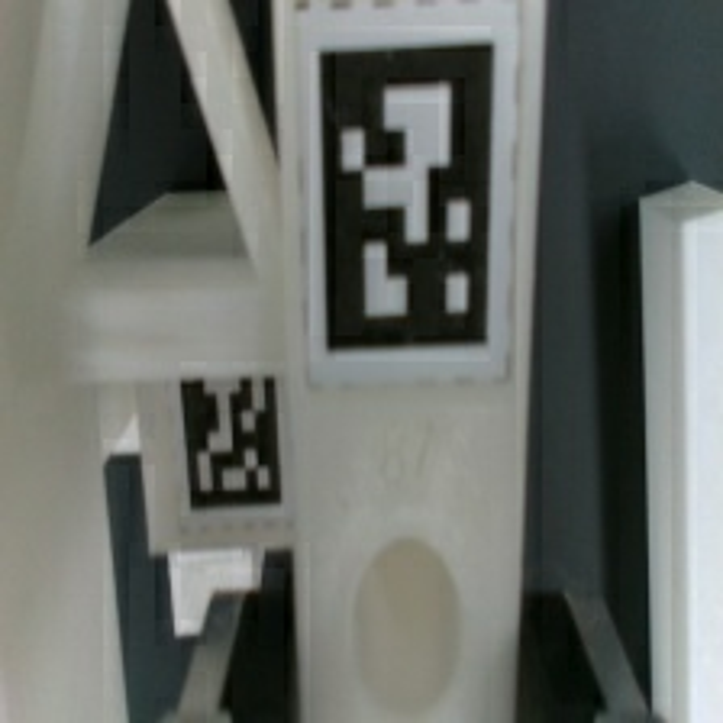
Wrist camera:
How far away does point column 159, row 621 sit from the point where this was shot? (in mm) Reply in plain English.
Looking through the camera, point column 159, row 621 is about 233 mm away.
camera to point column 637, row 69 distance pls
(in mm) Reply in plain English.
The depth of point column 637, row 69 is 191 mm.
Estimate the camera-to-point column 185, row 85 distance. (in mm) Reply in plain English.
Relative to the camera, point column 185, row 85 sits at a depth of 194 mm.
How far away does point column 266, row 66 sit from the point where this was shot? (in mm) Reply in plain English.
From where the picture was taken, point column 266, row 66 is about 191 mm away.
